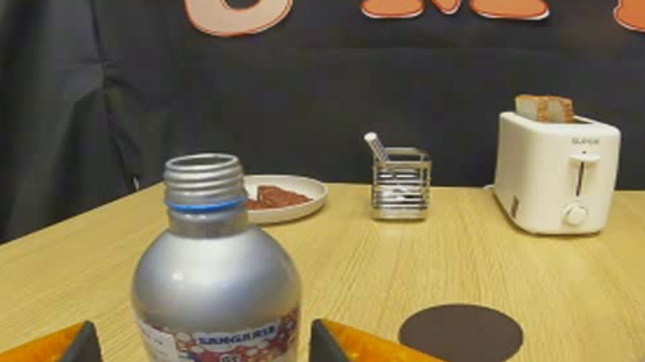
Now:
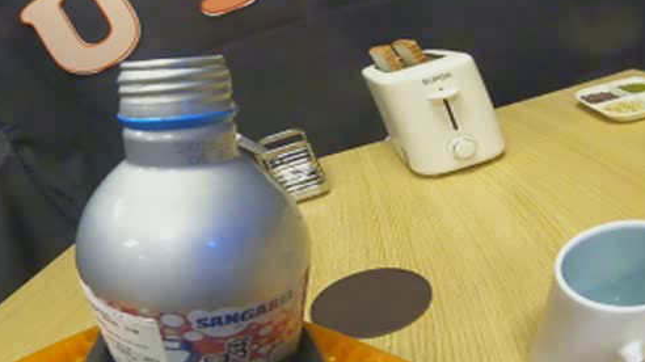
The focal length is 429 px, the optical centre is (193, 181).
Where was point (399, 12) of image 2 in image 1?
[550, 69]
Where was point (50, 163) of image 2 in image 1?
[134, 109]
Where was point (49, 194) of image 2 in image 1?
[117, 140]
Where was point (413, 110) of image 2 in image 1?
[549, 165]
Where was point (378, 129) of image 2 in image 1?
[489, 175]
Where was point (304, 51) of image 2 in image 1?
[441, 83]
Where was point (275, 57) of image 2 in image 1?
[412, 78]
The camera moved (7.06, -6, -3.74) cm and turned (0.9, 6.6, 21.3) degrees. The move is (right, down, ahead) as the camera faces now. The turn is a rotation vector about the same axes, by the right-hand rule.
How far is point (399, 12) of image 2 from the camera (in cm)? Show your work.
In image 1: (550, 69)
Lens distortion: too large to triangulate
Depth ~ 71.3 cm
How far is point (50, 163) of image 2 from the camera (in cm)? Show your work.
In image 1: (134, 109)
Lens distortion: too large to triangulate
Depth ~ 137.7 cm
